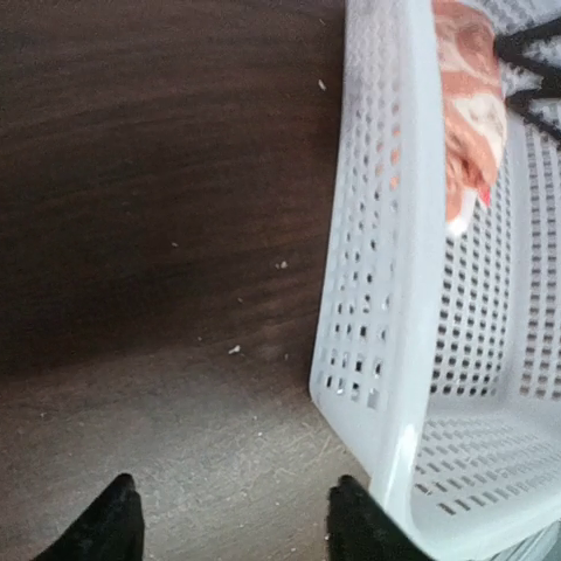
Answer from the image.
Q: If the image were cropped to keep only x < width / 2, would the part of the orange towel at (469, 64) be cut out?
A: yes
Q: Should a planner that only sees the right half of the picture be able to grasp the orange towel at (469, 64)?
A: yes
